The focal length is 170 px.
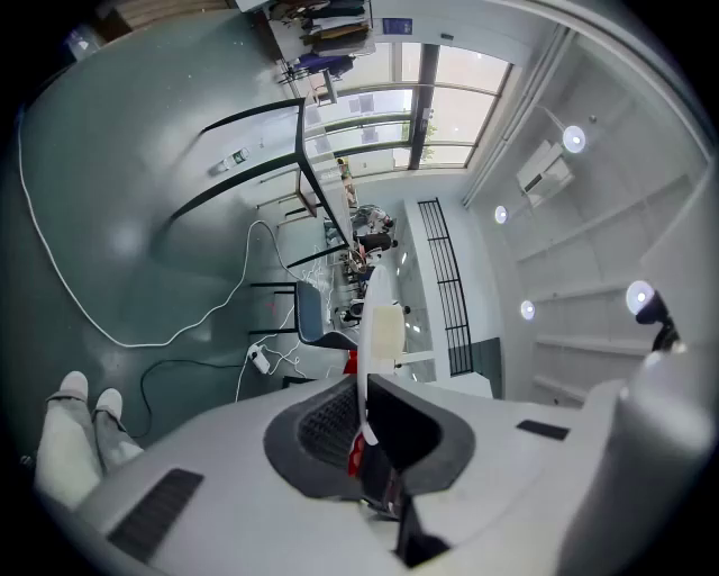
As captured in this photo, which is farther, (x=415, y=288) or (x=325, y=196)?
(x=415, y=288)

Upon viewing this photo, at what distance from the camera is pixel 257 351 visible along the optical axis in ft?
3.449

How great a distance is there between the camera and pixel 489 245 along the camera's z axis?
5.158 meters

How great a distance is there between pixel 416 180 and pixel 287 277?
511.8cm

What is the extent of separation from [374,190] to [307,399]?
5.909 metres

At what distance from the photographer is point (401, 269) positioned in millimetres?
6379

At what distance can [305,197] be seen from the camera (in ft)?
4.335

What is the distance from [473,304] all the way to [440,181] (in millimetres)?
4207

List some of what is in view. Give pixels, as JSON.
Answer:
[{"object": "plate", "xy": [370, 325]}]

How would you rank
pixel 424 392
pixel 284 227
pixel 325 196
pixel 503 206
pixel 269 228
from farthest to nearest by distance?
pixel 503 206
pixel 284 227
pixel 269 228
pixel 325 196
pixel 424 392

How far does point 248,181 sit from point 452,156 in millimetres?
5834

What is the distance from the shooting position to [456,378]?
449.1 cm

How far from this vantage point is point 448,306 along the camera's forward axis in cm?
509.2

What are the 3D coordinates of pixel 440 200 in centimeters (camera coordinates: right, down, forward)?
(296.9, -329.6, 564.0)

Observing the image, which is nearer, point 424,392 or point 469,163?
point 424,392

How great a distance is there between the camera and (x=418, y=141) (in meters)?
3.545

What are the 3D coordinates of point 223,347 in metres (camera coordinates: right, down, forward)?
(-0.800, 0.339, 0.786)

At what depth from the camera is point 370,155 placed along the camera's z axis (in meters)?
4.045
